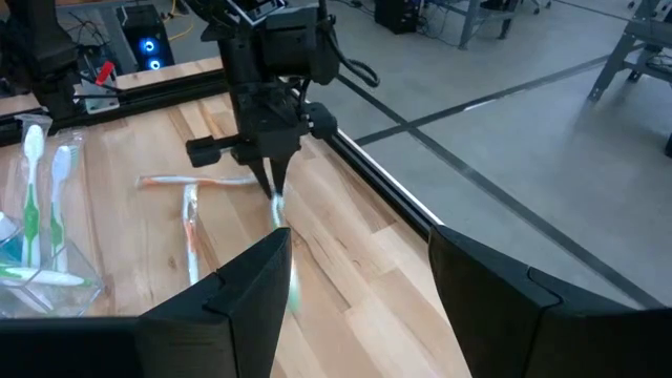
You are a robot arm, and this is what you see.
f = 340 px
How far forward along the tool axis does the toothbrush at (34, 143) sit relative to the gripper's fingertips, in mm? -> Close to 209 millimetres.
Which way is the toothbrush at (34, 143) from the gripper, left or right? -> Left, no doubt.
